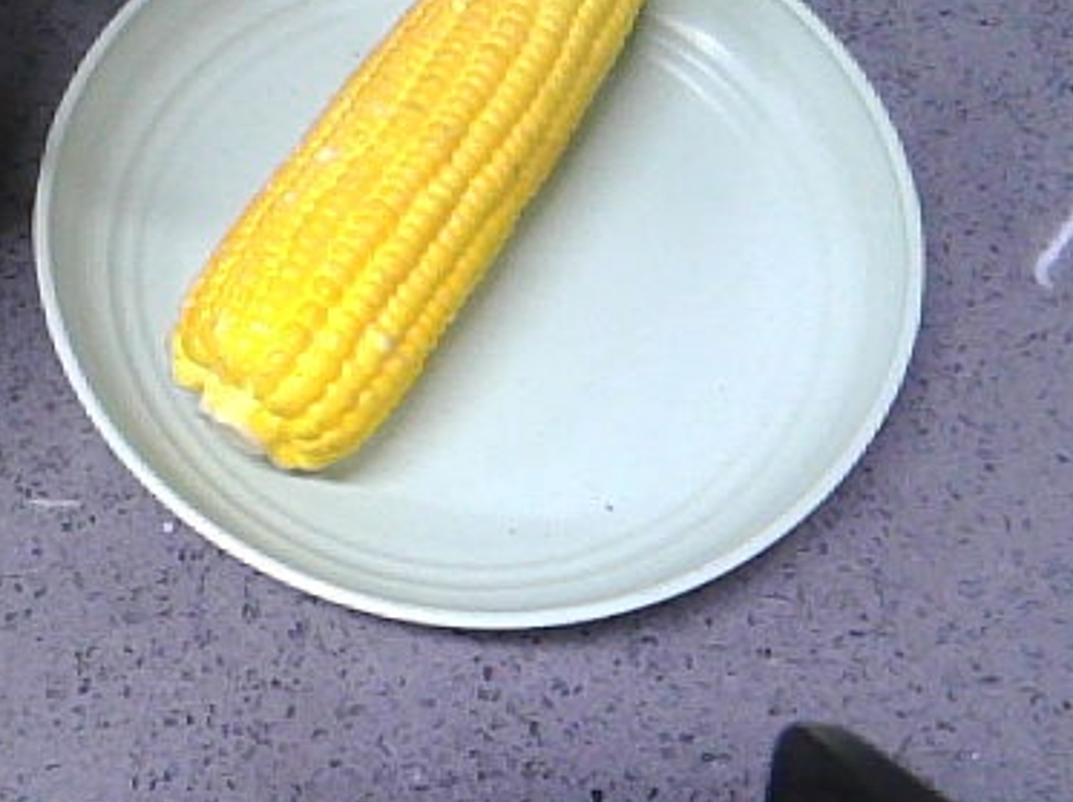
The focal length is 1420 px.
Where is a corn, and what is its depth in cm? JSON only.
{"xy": [320, 306], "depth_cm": 28.6}
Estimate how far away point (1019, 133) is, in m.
0.367
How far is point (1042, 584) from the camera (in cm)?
31.6
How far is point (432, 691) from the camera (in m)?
0.304
